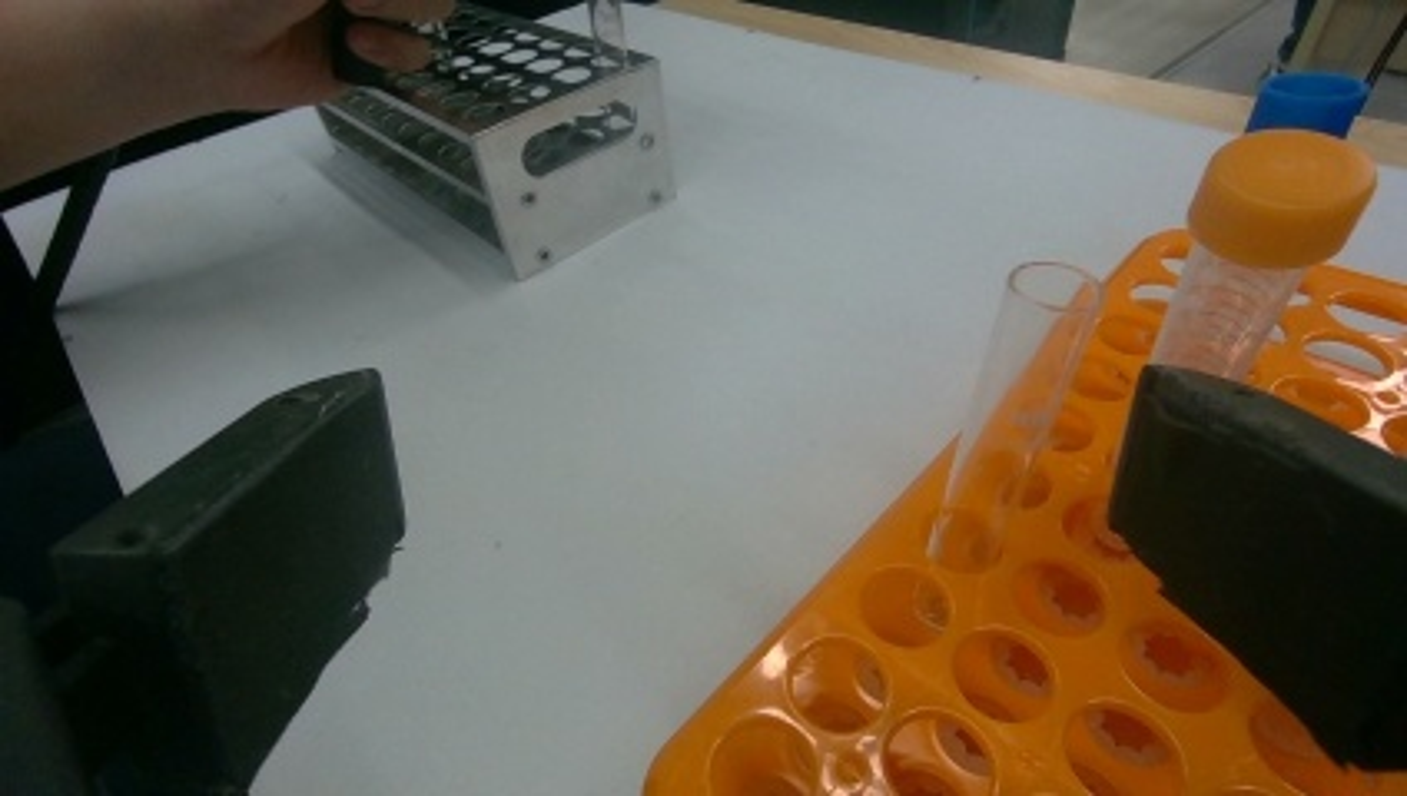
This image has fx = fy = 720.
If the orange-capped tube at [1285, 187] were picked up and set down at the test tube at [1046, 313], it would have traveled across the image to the left.
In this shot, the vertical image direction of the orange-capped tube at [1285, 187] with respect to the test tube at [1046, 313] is up.
